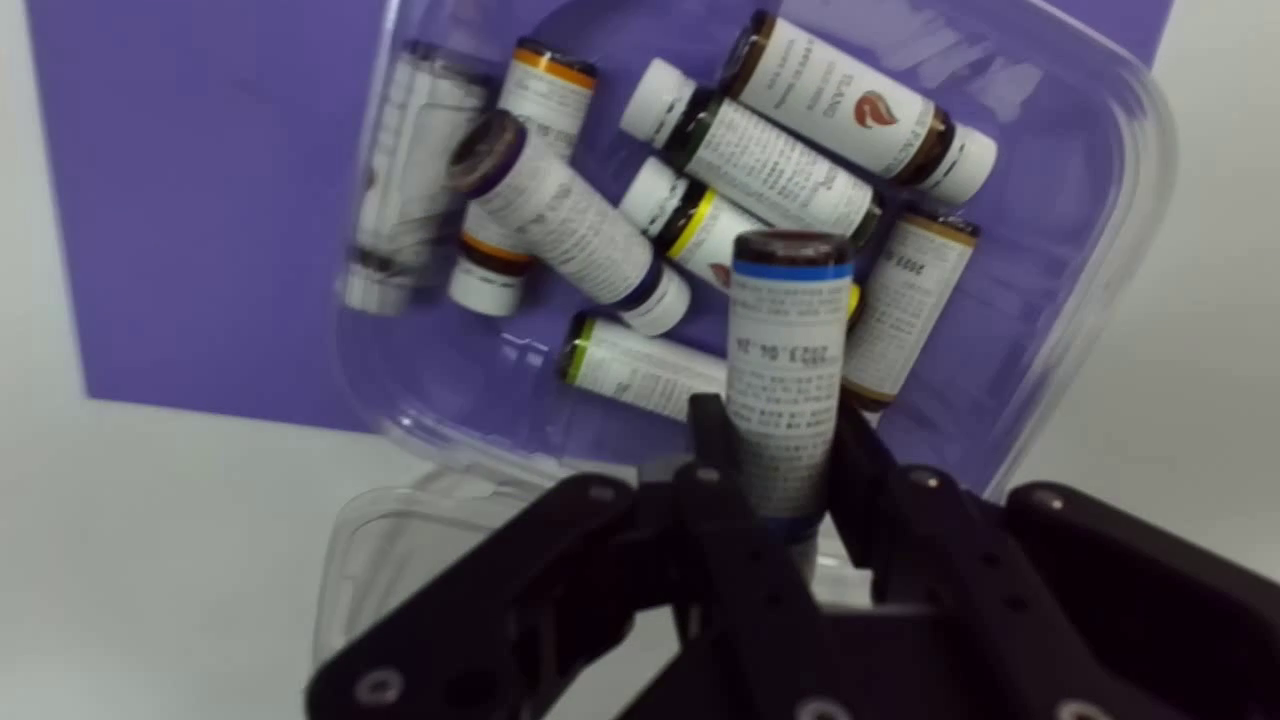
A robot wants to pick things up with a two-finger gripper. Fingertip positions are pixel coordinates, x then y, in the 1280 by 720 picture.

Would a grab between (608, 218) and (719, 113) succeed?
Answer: No

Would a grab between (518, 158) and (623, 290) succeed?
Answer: No

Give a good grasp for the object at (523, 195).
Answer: [[517, 286], [630, 165]]

